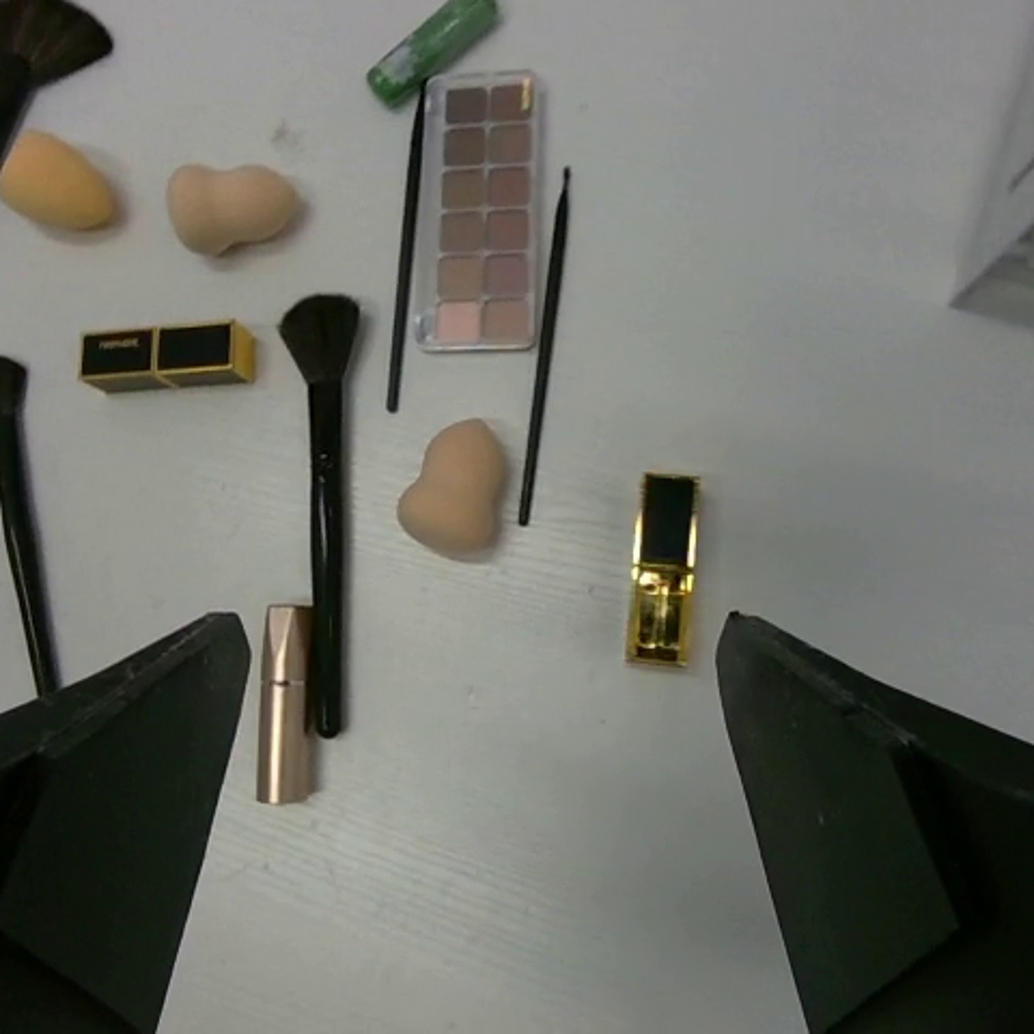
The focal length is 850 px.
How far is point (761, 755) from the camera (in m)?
0.125
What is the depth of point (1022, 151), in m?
0.309
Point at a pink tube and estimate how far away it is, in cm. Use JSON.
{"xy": [285, 699], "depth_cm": 34.6}
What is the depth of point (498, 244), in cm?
37.6
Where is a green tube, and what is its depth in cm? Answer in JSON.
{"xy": [436, 48], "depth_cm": 38.7}
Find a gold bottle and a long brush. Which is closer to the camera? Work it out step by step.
Gold bottle: at (662, 565), depth ≈ 32.4 cm
Long brush: at (324, 496), depth ≈ 36.2 cm
Comparison: 32.4 < 36.2
Closer: gold bottle
